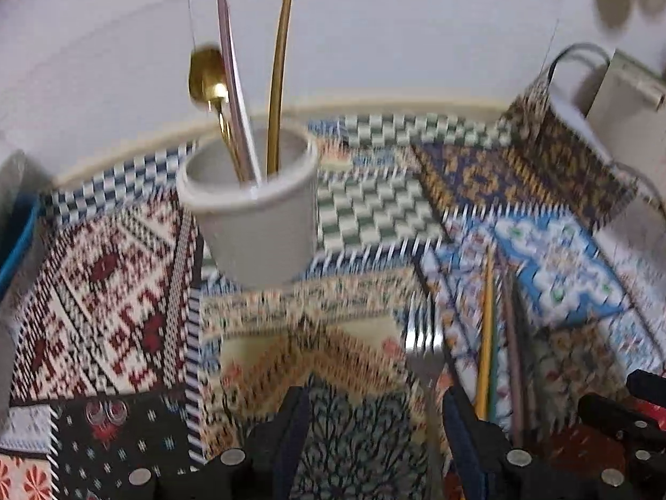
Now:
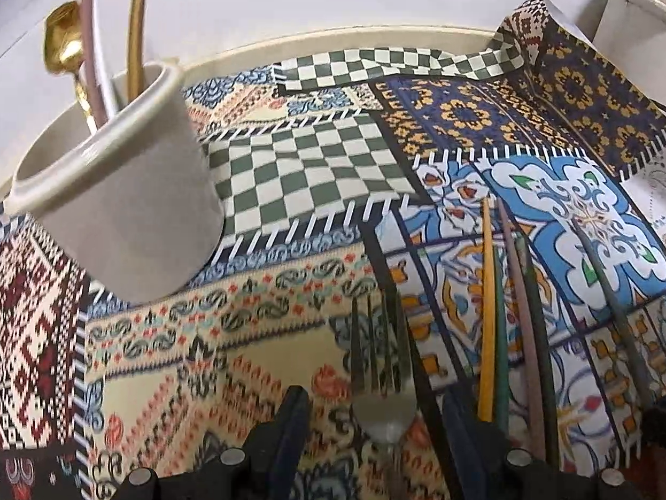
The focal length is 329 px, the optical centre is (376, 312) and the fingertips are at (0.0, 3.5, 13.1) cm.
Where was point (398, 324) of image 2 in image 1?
[435, 316]
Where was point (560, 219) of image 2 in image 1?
[539, 260]
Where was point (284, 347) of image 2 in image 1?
[364, 325]
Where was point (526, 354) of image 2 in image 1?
[510, 341]
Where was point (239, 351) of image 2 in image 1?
[334, 325]
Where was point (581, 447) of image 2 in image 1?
[545, 400]
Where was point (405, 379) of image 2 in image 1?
[438, 348]
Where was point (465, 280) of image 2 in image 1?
[474, 295]
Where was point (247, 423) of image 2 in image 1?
[340, 368]
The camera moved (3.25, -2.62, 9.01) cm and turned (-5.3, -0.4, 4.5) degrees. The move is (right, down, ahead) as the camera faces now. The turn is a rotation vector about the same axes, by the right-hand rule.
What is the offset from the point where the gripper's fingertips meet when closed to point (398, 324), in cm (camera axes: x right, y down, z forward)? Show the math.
Same point in image 1: (435, 316)
Lens distortion: small
Without the rotation = (435, 316) rotated by (5.3, 0.4, -4.5) degrees = (437, 281)
Parallax in y = 281 - 324 = -43 px
Pixels from centre = 281 - 312 = -31 px
Depth = (focal length * move down - pixels from centre * move ahead) / parallax = (329 * (-2.62) - (-31) * 9.01) / (-43) = (-861.98 - (-279.31)) / (-43) = -582.67 / (-43) = 13.6 cm
Right of the camera = (x - centre x) * depth / focal length = (398 - 376) * 13.6 / 329 = 0.9 cm
Down from the camera = (y - centre y) * depth / focal length = (324 - 312) * 13.6 / 329 = 0.5 cm
Offset = (right, down, depth) - fingertips = (0.9, 0.5, 13.6) - (0.0, 3.5, 13.1) = (0.9, -3.0, 0.5) cm
Between the fingers? no
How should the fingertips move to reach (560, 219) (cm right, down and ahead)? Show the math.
Same point in image 1: (539, 260)
Lens distortion: too large to triangulate
Depth: about 17.5 cm
Right of the camera: about 11.4 cm
Down from the camera: about -5.7 cm
Offset = (right, down, depth) - fingertips = (11.4, -5.7, 17.5) - (0.0, 3.5, 13.1) = (11.4, -9.2, 4.4) cm
Between the fingers? no
